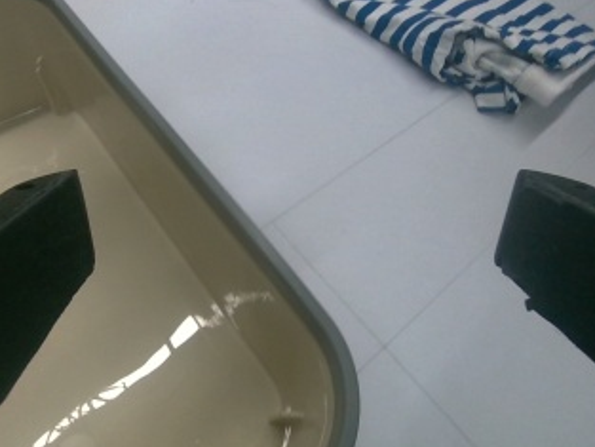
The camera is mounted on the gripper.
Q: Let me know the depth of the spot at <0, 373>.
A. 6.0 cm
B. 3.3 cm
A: A
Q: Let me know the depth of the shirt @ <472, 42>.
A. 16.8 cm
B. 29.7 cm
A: B
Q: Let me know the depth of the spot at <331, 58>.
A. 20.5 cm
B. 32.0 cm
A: B
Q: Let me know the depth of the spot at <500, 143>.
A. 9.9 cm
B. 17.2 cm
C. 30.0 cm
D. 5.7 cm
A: C
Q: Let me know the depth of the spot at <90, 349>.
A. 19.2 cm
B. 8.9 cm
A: A
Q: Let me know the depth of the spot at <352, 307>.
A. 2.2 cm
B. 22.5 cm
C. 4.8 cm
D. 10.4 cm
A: B
